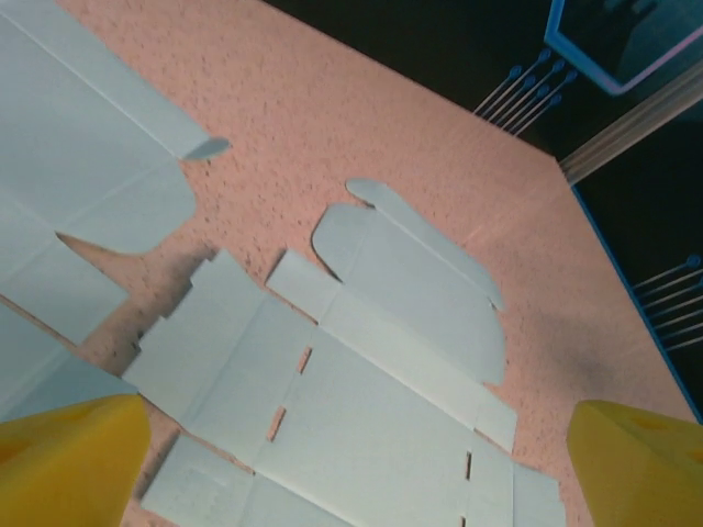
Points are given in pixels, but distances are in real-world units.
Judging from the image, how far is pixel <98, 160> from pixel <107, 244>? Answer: about 5.9 cm
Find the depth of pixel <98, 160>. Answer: about 25.8 cm
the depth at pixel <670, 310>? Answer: about 67.3 cm
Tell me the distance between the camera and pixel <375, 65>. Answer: about 56.2 cm
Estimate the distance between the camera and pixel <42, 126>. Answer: about 24.8 cm
